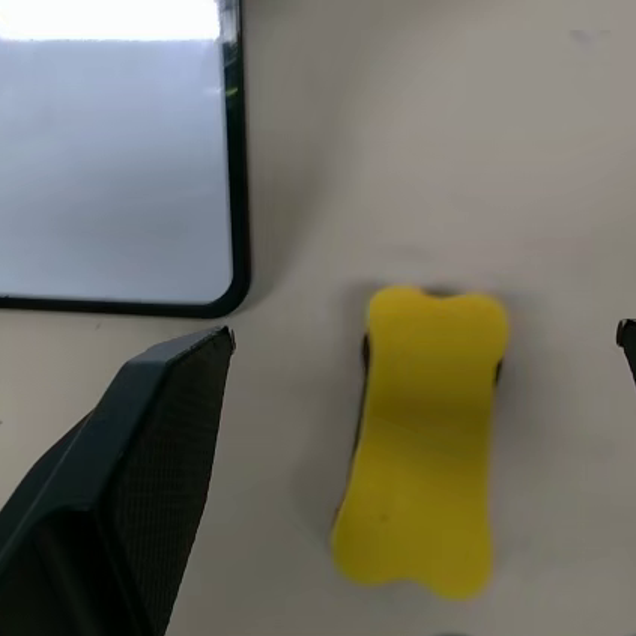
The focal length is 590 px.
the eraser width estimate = 3.1 cm
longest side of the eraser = 6.8 cm
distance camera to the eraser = 14.1 cm
